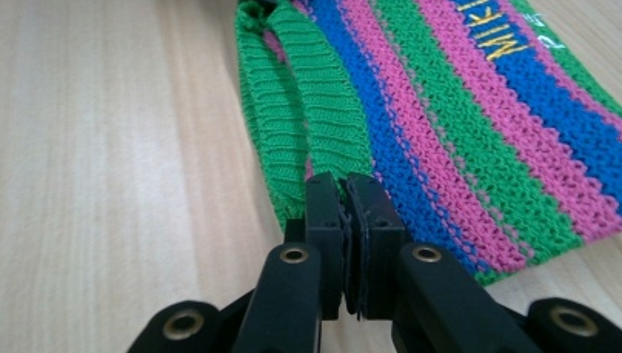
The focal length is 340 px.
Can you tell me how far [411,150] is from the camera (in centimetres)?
10.2

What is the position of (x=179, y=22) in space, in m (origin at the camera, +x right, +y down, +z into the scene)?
(-0.063, -0.074, 0.161)

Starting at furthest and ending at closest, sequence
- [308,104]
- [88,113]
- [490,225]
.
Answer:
[88,113] > [308,104] > [490,225]

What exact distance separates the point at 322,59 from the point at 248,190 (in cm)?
5.7

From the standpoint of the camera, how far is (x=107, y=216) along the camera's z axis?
118 millimetres

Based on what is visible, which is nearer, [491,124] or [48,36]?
[491,124]

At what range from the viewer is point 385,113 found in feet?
0.368

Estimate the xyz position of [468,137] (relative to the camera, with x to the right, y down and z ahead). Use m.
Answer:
(0.047, -0.011, 0.098)

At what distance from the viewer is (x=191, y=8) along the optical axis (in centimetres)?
16.6

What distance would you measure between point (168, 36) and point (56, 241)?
0.328 ft

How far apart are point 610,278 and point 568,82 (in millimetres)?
72

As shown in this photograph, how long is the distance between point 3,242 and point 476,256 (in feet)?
0.490

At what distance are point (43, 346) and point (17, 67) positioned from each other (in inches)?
4.65

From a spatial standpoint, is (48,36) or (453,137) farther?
(48,36)

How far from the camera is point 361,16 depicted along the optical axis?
0.141 meters

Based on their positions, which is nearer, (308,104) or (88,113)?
(308,104)

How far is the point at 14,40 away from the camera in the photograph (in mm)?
152

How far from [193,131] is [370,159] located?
2.88 inches

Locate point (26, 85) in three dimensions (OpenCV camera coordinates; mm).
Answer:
(-120, -38, 141)

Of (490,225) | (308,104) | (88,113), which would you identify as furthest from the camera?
(88,113)

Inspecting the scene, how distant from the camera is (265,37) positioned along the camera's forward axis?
143 millimetres

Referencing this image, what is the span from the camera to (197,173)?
0.415ft

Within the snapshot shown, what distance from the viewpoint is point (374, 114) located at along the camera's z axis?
113mm
